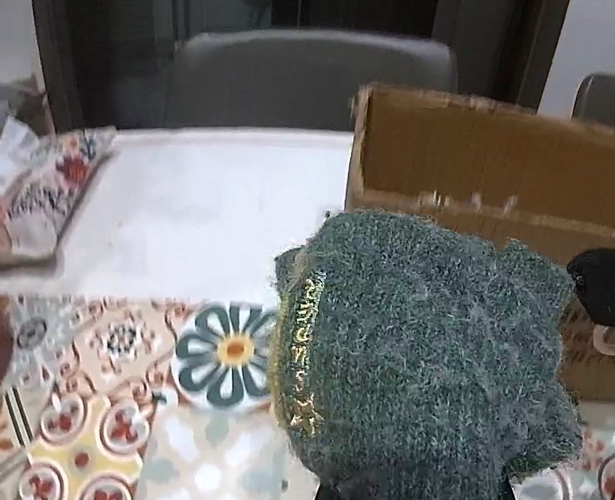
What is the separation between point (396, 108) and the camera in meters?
0.334

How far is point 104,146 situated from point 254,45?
0.716ft

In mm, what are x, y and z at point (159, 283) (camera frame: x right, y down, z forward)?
(-124, 24, 403)

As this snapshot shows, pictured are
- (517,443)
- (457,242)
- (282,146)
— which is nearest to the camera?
(517,443)

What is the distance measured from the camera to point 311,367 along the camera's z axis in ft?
0.316

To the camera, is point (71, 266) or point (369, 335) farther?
point (71, 266)

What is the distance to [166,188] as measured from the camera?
515mm

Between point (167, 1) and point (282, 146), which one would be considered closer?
point (282, 146)

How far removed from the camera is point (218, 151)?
1.871 feet

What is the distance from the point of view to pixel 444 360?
0.094 meters

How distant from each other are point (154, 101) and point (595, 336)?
163.6 centimetres

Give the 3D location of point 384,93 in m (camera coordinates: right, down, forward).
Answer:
(0.049, -0.109, 0.330)

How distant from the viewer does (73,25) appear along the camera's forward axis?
1427mm

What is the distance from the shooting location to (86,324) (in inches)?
14.65

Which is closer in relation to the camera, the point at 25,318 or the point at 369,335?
the point at 369,335

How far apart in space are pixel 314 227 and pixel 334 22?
297.6cm

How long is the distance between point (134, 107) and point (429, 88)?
1.339 metres

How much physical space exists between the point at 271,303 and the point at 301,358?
286mm

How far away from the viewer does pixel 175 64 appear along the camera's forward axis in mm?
598

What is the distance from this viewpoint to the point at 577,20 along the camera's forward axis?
1.123 m

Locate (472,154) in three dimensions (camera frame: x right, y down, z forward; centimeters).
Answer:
(11.7, -7.3, 34.5)

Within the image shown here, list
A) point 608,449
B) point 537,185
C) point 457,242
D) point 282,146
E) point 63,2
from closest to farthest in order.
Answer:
point 457,242
point 608,449
point 537,185
point 282,146
point 63,2

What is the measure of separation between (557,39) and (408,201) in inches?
50.33
